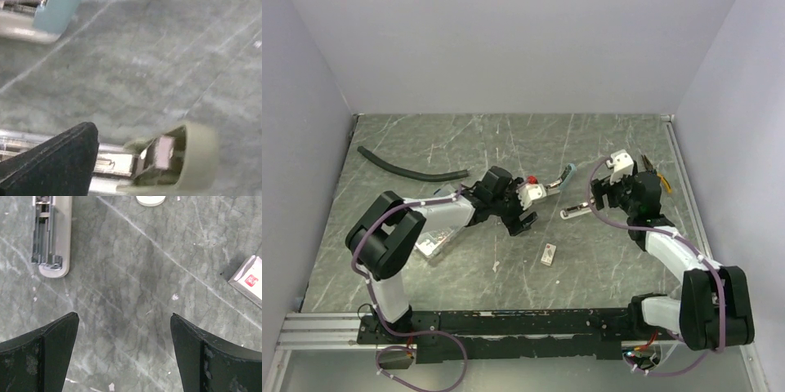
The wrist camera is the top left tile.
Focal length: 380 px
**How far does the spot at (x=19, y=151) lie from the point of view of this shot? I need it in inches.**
Roughly 10.0 in.

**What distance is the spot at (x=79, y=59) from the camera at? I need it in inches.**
The camera is 11.2 in from the spot at (x=79, y=59).

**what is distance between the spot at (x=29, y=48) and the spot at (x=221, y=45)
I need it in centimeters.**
13.9 cm or so.

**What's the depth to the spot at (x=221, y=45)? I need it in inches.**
Approximately 11.2 in.

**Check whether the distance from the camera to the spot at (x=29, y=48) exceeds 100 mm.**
yes

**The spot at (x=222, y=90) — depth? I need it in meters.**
Maybe 0.276 m.

